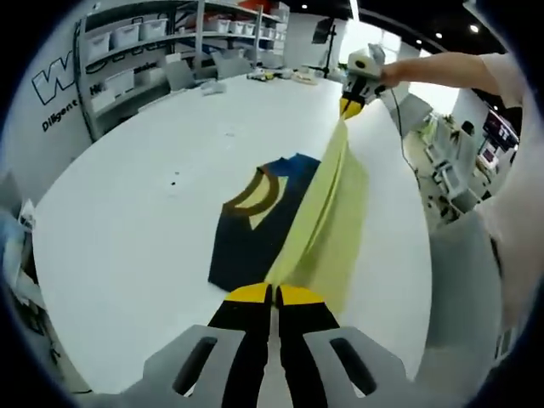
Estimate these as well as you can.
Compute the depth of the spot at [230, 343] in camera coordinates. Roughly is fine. 5 cm
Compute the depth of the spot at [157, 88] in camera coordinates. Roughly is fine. 148 cm
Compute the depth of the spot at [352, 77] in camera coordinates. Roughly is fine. 31 cm
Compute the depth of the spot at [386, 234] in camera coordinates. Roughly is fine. 31 cm
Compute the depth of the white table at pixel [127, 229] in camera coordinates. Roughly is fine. 25 cm
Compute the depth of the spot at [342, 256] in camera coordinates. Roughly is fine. 27 cm
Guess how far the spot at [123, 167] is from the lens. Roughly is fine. 35 cm
